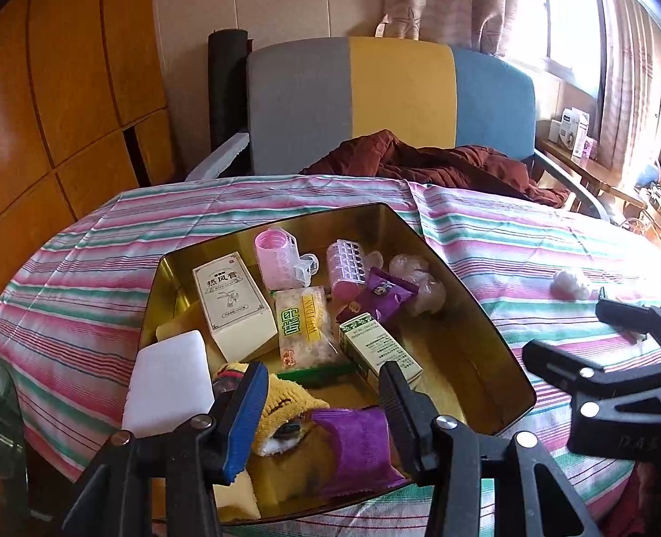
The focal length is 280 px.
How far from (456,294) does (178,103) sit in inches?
57.39

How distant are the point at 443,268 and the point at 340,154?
1.531 ft

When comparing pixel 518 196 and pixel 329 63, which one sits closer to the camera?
pixel 518 196

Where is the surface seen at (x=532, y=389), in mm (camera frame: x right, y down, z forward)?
(141, 79, 147)

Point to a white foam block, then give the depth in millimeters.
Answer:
(170, 387), 137 millimeters

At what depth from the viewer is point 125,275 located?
344 mm

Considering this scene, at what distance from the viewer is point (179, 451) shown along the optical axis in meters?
0.054

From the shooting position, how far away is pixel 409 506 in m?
0.136

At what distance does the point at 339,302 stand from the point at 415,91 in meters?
0.899

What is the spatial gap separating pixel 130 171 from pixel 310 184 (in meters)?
0.897

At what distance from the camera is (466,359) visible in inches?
8.87

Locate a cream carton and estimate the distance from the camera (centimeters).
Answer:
(232, 304), 22.1 centimeters

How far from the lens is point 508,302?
0.899ft

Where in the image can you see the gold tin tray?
(505, 362)

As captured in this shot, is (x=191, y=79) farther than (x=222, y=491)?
Yes

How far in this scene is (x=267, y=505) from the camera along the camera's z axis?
14.2cm

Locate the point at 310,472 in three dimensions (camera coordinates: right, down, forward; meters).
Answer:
(-0.013, 0.143, 0.163)

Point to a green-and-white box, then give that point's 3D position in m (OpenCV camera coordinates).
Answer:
[380, 346], at (0.038, 0.057, 0.204)

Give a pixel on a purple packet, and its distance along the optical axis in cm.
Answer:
[357,449], 14.0 cm

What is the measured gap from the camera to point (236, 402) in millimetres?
80

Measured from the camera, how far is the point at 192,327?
22.2 cm

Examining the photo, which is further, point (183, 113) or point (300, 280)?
point (183, 113)
